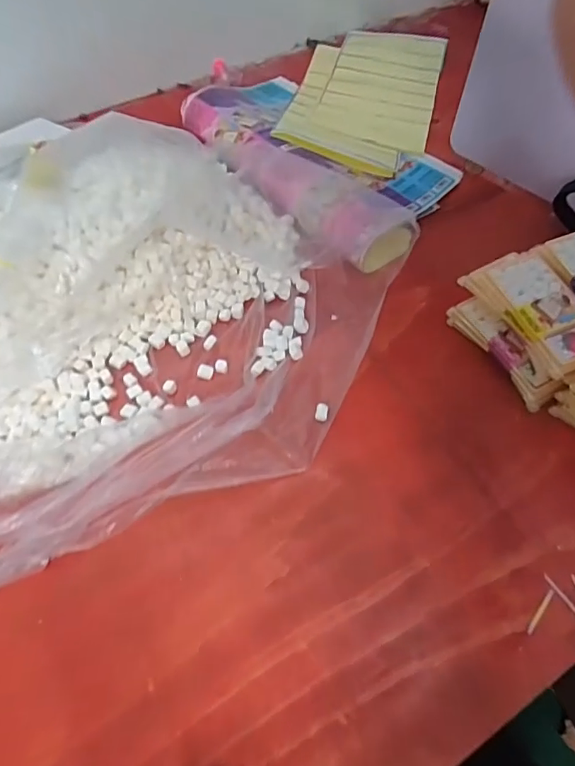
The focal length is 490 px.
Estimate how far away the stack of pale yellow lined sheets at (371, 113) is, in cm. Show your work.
Edge pixels: (279, 119), (424, 150)
Physical size: about 22.7 cm
Size in pixels = sqrt((424 - 279)^2 + (150 - 119)^2) = 148 px
Distance = focal length * physical size / size in pixels = 490 * 22.7 / 148 = 75.2 cm
